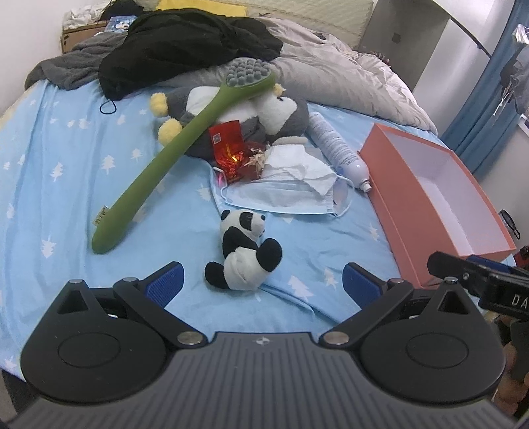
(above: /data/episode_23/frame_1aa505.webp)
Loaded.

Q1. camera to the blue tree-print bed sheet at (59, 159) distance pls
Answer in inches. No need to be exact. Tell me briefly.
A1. Roughly 14 in.

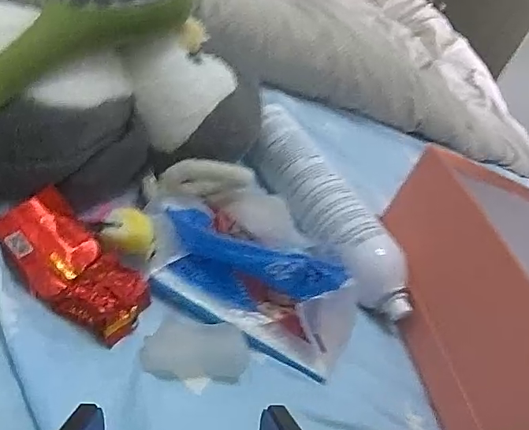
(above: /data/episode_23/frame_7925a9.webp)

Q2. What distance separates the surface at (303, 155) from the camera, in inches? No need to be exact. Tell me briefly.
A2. Approximately 20 in.

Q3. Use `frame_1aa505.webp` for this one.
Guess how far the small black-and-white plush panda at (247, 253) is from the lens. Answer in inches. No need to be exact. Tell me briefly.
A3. The small black-and-white plush panda at (247, 253) sits about 11 in away.

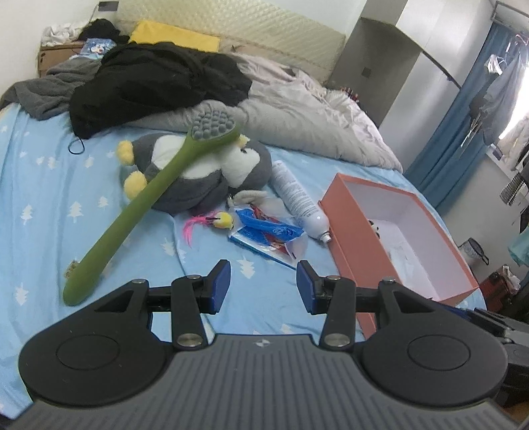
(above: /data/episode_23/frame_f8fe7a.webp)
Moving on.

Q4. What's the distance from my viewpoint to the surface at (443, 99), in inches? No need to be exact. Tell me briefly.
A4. Approximately 68 in.

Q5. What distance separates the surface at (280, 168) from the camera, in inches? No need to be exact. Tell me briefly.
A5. Looks like 23 in.

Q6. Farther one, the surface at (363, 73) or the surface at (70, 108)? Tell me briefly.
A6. The surface at (363, 73) sits farther back.

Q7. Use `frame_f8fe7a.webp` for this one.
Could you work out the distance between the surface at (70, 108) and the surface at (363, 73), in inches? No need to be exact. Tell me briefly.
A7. It comes to 90 in.

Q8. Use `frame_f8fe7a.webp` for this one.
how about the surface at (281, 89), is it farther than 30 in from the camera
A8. Yes.

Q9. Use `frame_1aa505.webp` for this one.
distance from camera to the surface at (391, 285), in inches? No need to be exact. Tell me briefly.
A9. The camera is 4 in from the surface at (391, 285).

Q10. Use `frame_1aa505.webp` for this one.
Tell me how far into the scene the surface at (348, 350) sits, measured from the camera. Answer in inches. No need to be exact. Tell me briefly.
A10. The surface at (348, 350) sits about 2 in away.

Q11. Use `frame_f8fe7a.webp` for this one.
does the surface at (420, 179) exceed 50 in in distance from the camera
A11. Yes.

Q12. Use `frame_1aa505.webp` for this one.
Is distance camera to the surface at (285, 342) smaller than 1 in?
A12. No.

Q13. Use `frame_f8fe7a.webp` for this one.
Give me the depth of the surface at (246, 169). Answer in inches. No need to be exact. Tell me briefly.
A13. Its depth is about 19 in.

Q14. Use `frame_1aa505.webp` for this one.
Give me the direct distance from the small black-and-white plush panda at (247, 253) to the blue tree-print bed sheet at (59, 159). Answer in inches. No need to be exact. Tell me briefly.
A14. Looks like 16 in.

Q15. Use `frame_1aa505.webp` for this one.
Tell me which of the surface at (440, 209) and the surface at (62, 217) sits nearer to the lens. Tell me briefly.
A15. The surface at (62, 217), I think.

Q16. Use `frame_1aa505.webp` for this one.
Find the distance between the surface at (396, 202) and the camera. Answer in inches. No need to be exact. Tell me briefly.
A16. I'd say 16 in.

